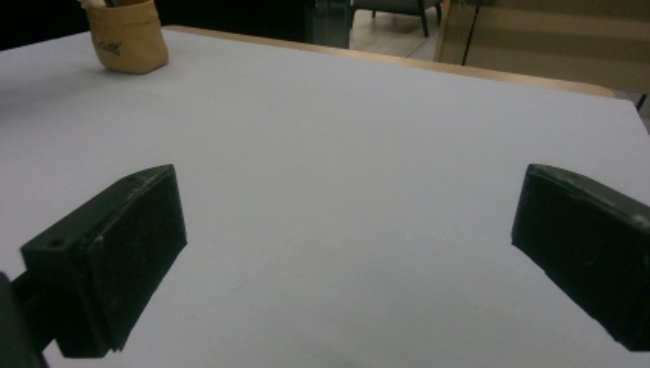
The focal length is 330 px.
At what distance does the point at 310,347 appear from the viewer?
0.146 meters

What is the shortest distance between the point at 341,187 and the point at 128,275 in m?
0.177

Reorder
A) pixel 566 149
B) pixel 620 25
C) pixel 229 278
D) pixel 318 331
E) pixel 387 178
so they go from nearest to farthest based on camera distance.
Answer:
pixel 318 331, pixel 229 278, pixel 387 178, pixel 566 149, pixel 620 25

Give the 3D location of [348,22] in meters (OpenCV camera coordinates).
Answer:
(0.151, -1.011, 2.080)

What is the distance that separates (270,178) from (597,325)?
201 mm

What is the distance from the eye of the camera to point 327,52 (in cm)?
55.5

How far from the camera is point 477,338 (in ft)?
0.482

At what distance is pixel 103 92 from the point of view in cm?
37.5

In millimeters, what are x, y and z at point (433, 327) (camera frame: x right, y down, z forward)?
(50, 66, 152)

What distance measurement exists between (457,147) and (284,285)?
0.185 meters

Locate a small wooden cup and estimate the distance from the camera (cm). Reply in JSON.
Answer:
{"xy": [129, 37], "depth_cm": 39.2}

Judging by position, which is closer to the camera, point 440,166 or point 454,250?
point 454,250

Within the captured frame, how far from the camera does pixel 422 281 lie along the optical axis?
0.172 m

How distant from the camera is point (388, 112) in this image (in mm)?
327

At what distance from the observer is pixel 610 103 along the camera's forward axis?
33.6cm

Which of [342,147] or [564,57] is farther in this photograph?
[564,57]

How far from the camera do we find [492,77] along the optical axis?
0.449 metres

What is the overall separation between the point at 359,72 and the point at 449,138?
17.8cm
